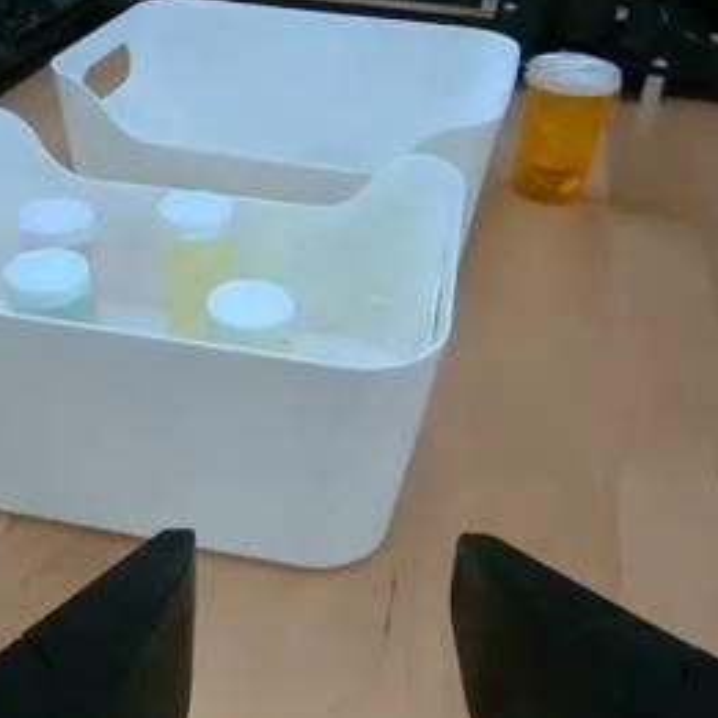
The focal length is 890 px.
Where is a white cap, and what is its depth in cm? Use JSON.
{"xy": [48, 276], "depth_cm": 27.8}
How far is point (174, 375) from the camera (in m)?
0.227
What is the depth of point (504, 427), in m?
0.325
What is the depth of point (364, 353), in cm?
34.4
